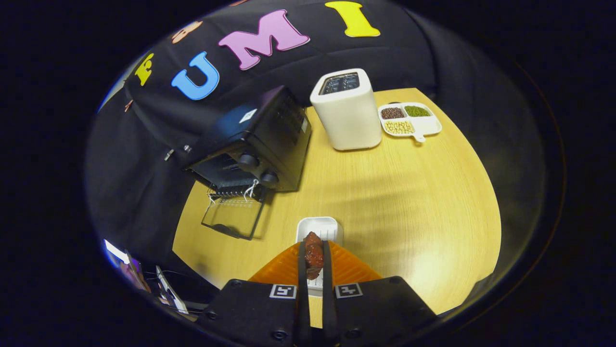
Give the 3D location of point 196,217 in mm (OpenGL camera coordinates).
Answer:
(-493, -181, -522)

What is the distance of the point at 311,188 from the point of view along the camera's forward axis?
354 millimetres

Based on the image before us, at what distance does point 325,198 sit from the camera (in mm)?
324

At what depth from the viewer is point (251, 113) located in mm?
272

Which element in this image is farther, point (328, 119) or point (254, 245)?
point (254, 245)

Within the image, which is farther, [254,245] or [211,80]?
[211,80]

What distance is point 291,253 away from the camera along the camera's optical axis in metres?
0.113

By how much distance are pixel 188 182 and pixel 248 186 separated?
96.2 cm

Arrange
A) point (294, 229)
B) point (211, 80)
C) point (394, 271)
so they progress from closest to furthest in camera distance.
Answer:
point (394, 271) → point (294, 229) → point (211, 80)

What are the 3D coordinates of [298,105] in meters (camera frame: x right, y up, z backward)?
(-0.038, 0.230, -0.382)

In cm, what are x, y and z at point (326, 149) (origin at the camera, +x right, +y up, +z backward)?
(3.6, 9.3, -40.6)

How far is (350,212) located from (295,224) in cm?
11.6

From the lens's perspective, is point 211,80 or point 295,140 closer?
point 295,140

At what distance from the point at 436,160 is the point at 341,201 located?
231mm

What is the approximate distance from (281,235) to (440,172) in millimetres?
365

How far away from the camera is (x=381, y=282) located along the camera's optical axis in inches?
2.38

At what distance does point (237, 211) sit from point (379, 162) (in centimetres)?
39.7

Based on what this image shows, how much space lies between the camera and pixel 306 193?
13.83 inches

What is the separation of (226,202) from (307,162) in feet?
0.985

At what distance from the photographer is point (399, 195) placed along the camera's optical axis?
10.11 inches

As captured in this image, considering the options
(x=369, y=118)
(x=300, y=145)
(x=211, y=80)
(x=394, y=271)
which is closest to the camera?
(x=394, y=271)

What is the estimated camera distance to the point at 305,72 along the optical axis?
0.529m

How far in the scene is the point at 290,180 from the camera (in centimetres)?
32.0
